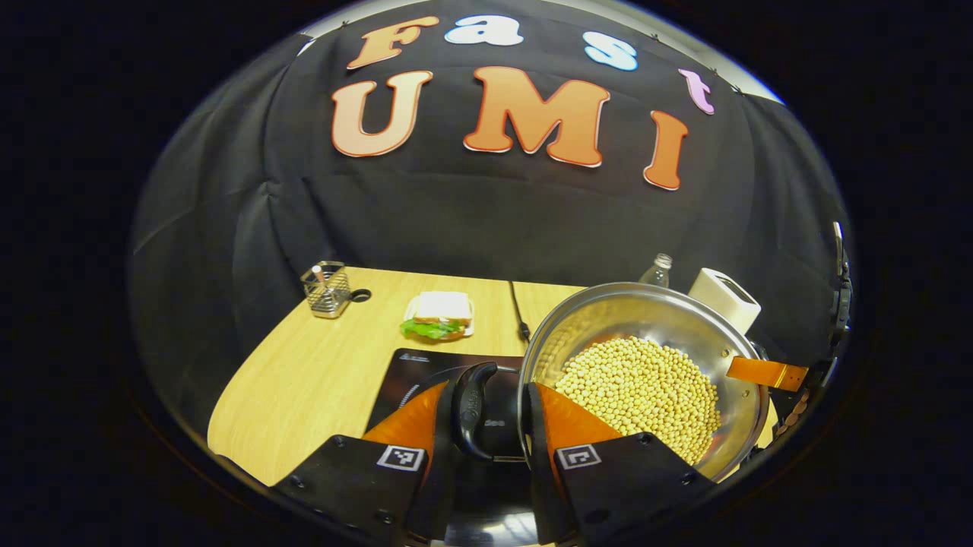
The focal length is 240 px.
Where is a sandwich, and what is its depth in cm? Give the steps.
Pixel: (441, 320)
Endpoints: (413, 316), (471, 316)
Size in the image = 471 − 413 = 58 px
Physical size ≈ 10.8 cm
Depth = focal length × physical size / size in the image = 240 × 10.8 / 58 = 44.7 cm
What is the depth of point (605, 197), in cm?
62.5
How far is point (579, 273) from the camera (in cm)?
76.8
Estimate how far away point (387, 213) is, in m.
0.667
